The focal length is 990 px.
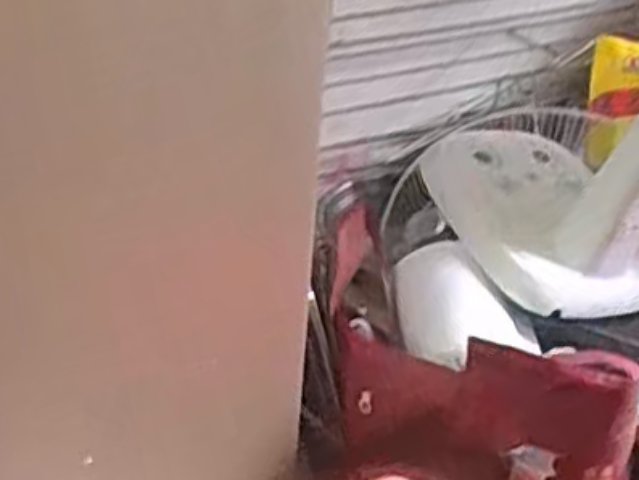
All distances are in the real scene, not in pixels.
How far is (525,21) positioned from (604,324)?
83.0cm

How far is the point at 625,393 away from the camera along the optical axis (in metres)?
0.71

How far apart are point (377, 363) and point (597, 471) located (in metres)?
0.18

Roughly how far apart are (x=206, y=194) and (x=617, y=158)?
372 mm

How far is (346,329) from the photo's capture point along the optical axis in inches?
36.04

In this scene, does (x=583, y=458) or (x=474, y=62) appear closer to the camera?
(x=583, y=458)

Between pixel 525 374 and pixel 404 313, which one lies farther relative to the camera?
pixel 404 313

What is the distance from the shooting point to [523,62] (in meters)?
1.64

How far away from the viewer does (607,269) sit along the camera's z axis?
0.86 m

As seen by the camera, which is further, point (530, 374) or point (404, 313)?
point (404, 313)

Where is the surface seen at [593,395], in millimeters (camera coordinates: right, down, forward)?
(189, 108, 708)

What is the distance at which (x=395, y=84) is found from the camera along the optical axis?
147.2 centimetres

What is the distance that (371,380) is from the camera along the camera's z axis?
0.81 meters

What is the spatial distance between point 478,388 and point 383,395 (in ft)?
0.29

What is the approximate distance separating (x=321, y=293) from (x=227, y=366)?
13.0 centimetres

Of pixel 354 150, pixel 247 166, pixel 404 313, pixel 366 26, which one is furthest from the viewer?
pixel 354 150

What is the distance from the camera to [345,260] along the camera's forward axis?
88.1 cm

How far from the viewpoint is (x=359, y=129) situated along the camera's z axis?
143.0 cm

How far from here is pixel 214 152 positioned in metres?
0.62

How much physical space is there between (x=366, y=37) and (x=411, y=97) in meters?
0.14

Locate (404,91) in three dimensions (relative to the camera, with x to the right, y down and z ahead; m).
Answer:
(0.126, -0.221, 1.484)

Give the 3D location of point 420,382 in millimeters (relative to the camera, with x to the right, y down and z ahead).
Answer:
(78, 110, 775)

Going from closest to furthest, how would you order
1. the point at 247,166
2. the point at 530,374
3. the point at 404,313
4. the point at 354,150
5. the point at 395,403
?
the point at 247,166
the point at 530,374
the point at 395,403
the point at 404,313
the point at 354,150
